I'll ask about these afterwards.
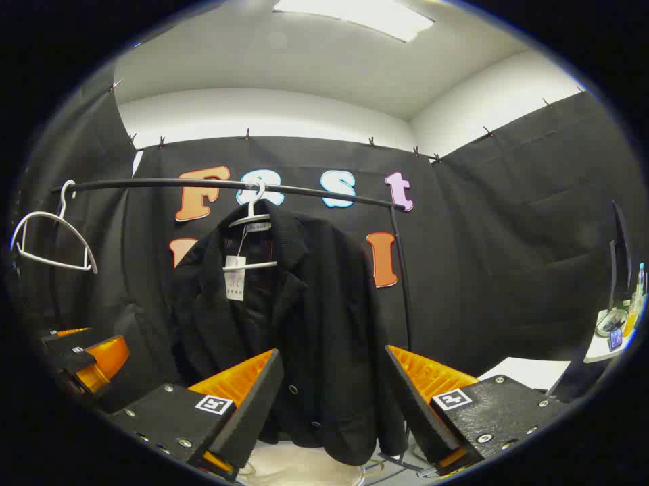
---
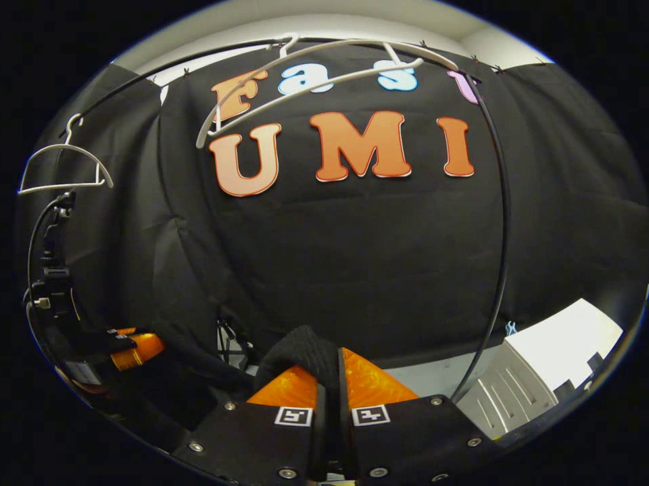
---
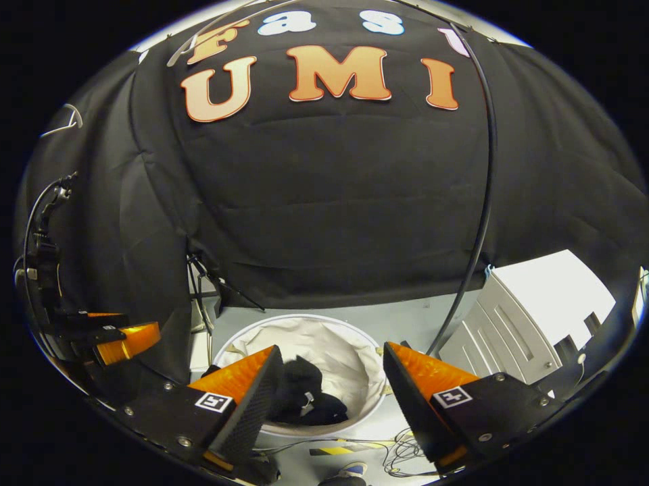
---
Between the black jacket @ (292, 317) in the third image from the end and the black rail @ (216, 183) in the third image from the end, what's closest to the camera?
black jacket
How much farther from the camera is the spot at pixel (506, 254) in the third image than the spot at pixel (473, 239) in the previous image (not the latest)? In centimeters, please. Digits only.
16.3
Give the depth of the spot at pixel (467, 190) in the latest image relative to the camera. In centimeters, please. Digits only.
77.9
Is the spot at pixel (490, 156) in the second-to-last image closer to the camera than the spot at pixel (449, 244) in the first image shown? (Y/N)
Y
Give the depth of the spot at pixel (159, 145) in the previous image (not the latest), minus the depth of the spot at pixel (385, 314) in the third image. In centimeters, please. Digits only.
-37.2
